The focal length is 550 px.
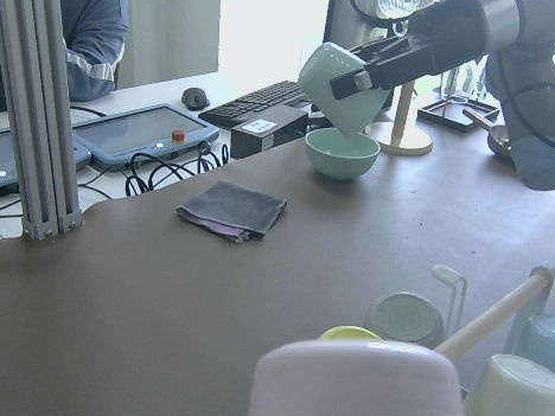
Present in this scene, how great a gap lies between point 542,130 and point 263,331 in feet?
1.171

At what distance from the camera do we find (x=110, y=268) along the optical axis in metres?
0.686

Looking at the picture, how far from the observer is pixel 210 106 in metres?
1.535

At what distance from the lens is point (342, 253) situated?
76.6cm

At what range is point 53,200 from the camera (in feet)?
2.340

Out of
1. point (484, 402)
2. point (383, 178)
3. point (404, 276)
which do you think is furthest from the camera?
point (383, 178)

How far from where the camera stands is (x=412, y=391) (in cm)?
13.2

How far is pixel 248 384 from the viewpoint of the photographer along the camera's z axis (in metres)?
0.541

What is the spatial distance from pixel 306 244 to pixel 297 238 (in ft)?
0.060

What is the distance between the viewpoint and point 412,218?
0.871 meters

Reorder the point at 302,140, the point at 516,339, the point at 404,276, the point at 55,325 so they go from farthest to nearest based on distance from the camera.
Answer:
1. the point at 302,140
2. the point at 404,276
3. the point at 55,325
4. the point at 516,339

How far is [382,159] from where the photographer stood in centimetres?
107.5

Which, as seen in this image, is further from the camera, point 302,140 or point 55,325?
point 302,140

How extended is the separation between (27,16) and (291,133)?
0.770m

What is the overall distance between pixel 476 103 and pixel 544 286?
1025 millimetres

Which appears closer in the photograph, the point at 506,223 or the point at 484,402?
the point at 484,402

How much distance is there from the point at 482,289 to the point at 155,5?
7.458 feet

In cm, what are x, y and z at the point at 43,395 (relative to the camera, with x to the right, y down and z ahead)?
(-21.2, 17.0, 51.3)

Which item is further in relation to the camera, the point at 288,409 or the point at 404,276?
the point at 404,276

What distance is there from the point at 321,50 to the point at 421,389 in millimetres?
456

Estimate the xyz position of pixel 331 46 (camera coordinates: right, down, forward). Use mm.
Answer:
(53, -159, 542)

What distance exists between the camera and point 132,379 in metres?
0.537

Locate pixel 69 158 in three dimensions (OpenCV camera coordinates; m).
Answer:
(-0.259, -0.062, 0.707)
